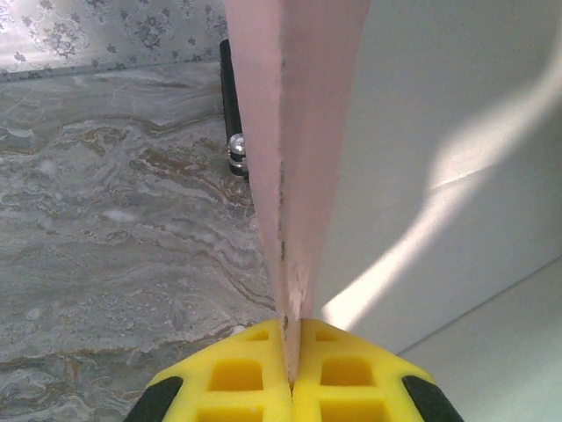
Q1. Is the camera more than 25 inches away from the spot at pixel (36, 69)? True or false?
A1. False.

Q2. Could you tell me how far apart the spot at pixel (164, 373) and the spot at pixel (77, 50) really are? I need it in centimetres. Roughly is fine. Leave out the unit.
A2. 56

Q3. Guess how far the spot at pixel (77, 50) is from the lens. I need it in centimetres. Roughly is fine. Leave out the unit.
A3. 48

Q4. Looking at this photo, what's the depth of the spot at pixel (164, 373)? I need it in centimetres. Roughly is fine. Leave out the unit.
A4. 7

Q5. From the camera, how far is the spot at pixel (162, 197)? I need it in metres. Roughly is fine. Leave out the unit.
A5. 0.38

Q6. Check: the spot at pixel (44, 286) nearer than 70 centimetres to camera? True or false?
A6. True.

